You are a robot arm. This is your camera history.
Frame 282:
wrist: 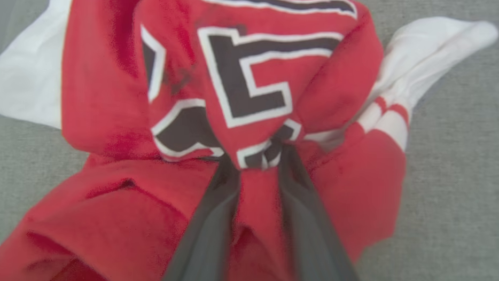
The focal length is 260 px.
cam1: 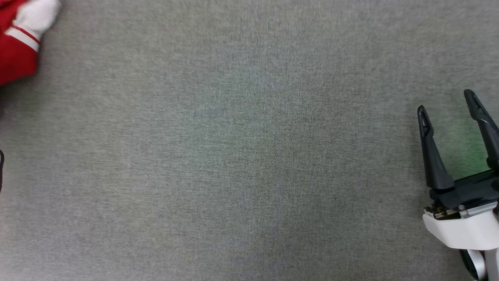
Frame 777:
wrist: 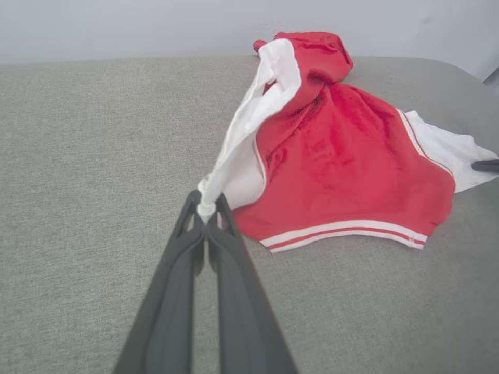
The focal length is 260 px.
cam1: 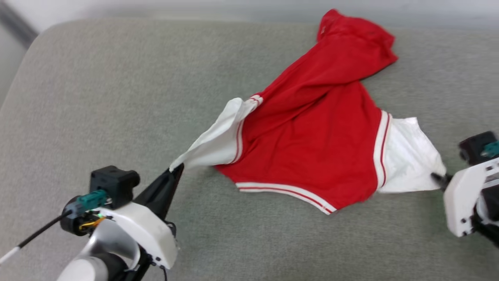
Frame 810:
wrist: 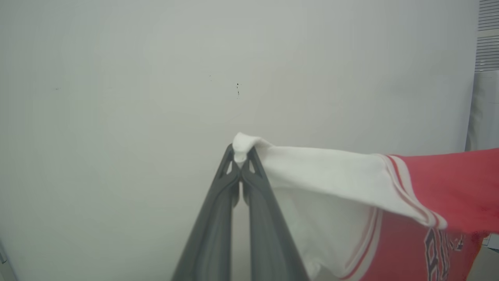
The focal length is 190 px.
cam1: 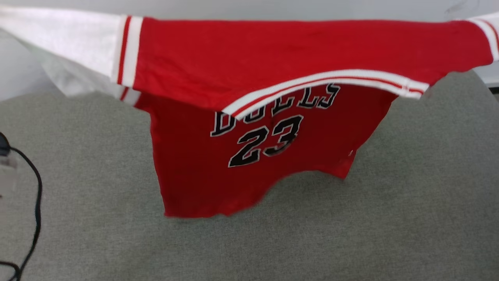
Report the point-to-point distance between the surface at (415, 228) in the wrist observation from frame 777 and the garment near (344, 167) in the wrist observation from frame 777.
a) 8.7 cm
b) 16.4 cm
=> a
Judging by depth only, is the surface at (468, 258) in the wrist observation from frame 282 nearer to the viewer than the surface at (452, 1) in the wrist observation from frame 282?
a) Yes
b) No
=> a
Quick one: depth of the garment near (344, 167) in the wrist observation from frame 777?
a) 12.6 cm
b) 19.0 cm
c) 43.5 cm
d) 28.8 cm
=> d
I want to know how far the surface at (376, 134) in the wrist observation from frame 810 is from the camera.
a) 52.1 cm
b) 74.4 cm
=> b
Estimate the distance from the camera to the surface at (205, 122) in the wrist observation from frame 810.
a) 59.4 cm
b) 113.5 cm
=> a
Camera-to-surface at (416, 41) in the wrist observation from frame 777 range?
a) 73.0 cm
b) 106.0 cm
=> a
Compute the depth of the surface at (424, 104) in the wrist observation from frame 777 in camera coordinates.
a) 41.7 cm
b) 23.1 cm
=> a
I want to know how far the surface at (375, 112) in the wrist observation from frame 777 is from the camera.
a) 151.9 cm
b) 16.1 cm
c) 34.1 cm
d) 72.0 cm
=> c
